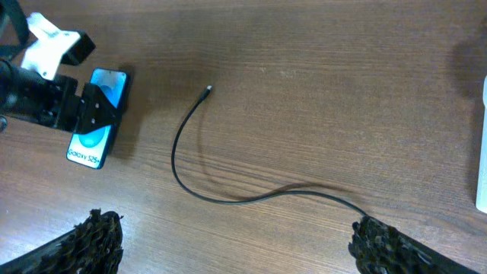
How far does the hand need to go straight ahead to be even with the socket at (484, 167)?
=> Around 6.1 in.
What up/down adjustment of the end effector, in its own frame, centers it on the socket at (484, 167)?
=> Down 2.7 in.
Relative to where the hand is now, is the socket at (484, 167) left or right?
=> Right.
